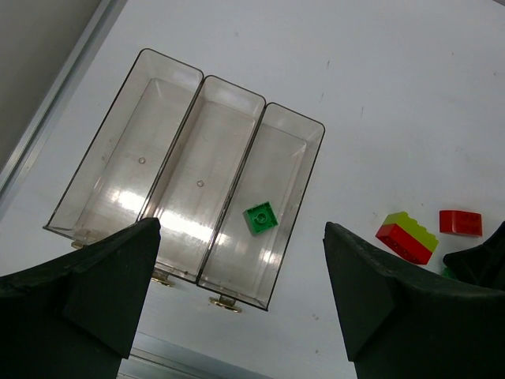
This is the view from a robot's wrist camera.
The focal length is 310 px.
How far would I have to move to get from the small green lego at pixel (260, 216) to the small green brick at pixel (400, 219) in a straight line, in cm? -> 18.1 cm.
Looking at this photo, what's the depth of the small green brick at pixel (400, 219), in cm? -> 39.9 cm.
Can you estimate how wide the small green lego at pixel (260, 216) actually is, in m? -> 0.036 m.
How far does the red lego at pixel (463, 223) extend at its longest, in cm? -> 5.7 cm.
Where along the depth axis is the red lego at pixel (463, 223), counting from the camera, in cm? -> 42.8 cm.
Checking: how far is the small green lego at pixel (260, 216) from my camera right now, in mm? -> 388 mm.
